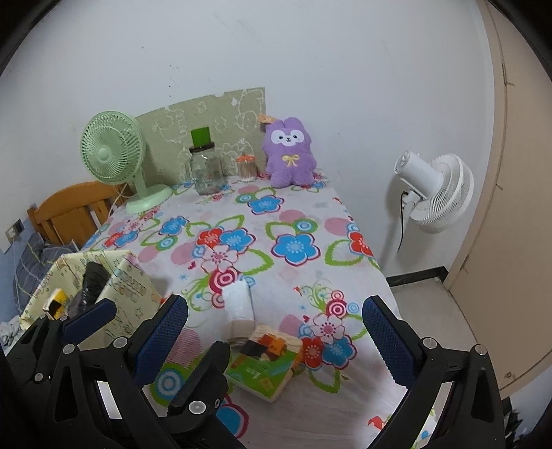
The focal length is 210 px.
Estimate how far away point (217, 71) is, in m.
0.480
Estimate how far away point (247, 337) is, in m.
0.215
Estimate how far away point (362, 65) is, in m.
0.464
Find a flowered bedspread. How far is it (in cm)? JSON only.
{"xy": [307, 264], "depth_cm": 31.9}
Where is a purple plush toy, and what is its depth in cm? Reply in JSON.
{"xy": [286, 145], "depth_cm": 52.9}
